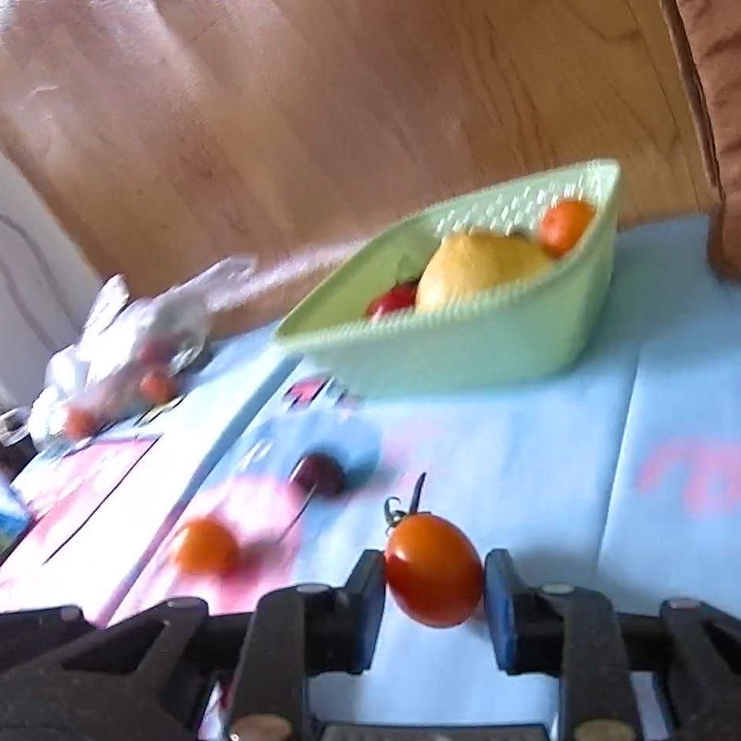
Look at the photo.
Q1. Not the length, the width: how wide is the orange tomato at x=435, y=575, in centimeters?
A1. From the image, the width of the orange tomato at x=435, y=575 is estimated at 2.7 cm.

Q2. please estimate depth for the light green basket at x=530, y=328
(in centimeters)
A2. The estimated depth of the light green basket at x=530, y=328 from the camera is 22.5 cm.

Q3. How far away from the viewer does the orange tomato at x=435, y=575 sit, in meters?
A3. From the lens, the orange tomato at x=435, y=575 is about 0.131 m away.

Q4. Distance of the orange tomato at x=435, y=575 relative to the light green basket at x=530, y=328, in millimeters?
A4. Taking depth into account, the light green basket at x=530, y=328 and the orange tomato at x=435, y=575 are 125 mm apart.

